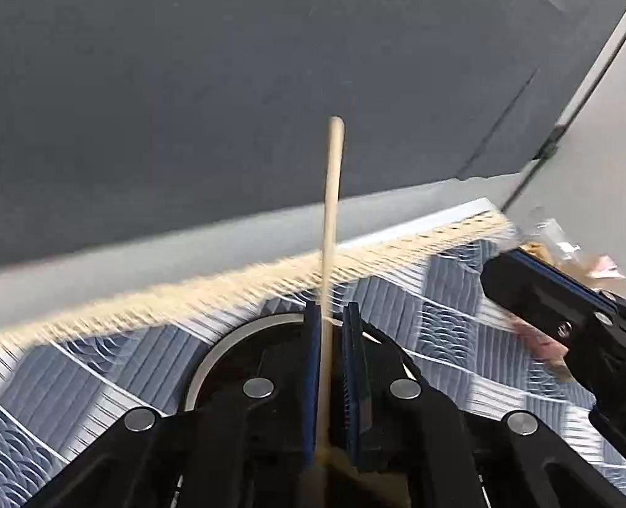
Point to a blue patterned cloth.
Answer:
[23, 412]

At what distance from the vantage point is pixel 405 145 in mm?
447

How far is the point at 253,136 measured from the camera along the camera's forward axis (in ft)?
1.035

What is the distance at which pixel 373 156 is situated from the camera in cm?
43.2

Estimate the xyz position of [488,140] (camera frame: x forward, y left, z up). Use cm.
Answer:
(55.1, -28.7, 18.2)

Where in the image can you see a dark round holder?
(221, 362)

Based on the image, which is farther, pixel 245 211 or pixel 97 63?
pixel 245 211

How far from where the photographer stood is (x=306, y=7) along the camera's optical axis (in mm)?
231

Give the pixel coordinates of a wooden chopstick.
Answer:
(330,214)

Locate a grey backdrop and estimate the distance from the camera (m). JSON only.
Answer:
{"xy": [208, 34], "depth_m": 0.215}

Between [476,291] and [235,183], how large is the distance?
308 millimetres

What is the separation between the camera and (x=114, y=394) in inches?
9.34

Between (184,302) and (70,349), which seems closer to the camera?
(70,349)

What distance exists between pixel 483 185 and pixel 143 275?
59.7 cm

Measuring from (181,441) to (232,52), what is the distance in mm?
249

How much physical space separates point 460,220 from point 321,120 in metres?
0.277

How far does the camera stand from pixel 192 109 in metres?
0.260

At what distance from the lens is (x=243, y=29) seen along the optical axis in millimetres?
224

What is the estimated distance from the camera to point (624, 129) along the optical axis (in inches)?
20.14

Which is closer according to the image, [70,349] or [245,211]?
[70,349]

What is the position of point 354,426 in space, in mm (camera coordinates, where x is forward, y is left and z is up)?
(72, -8, -36)
